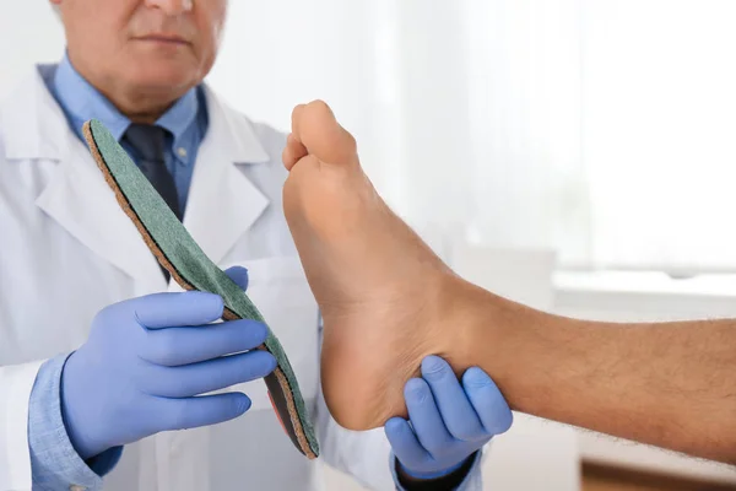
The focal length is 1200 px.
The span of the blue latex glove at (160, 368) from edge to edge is nine centimetres.
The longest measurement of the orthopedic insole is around twenty-six centimetres.
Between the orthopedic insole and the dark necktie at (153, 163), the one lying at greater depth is the dark necktie.
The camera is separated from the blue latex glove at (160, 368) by eighty centimetres.
